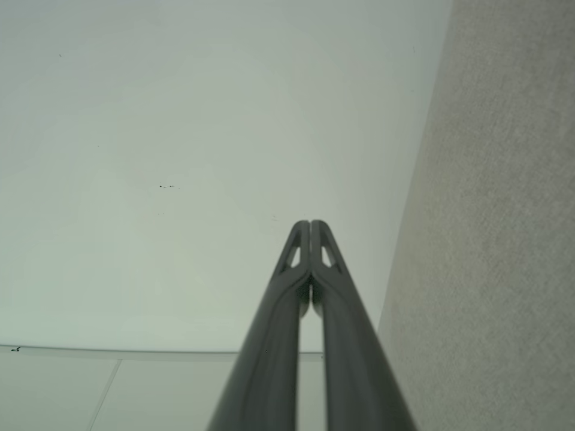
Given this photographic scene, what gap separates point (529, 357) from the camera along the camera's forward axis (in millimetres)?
166

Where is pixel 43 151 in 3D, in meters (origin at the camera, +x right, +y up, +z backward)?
(-0.514, 0.135, -0.629)

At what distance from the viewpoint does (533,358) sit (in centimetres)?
16.3

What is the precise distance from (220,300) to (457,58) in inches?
29.93

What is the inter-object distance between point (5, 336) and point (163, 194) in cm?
79.9

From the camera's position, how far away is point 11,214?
0.71 metres

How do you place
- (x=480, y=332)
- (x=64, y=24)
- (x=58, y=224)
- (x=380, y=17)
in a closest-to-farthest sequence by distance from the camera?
1. (x=480, y=332)
2. (x=380, y=17)
3. (x=64, y=24)
4. (x=58, y=224)

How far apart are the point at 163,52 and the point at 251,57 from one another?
0.16 metres

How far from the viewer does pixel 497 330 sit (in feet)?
0.64

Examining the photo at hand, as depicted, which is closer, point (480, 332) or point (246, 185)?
point (480, 332)

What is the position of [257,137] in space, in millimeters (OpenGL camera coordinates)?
(-62, 163, -609)

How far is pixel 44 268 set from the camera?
0.79 meters

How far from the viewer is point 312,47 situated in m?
0.51

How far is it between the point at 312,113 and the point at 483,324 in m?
0.47

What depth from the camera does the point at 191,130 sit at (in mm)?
606

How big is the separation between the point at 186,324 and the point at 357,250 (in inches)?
21.64

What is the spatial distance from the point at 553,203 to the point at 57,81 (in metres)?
0.76

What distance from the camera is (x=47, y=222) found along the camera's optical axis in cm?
72.1

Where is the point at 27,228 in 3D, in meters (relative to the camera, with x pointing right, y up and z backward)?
(-0.635, -0.033, -0.731)

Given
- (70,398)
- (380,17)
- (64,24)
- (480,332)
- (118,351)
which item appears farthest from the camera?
(118,351)

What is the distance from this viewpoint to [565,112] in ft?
0.46

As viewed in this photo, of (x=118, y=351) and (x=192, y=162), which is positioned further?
(x=118, y=351)

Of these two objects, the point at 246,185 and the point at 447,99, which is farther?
the point at 246,185
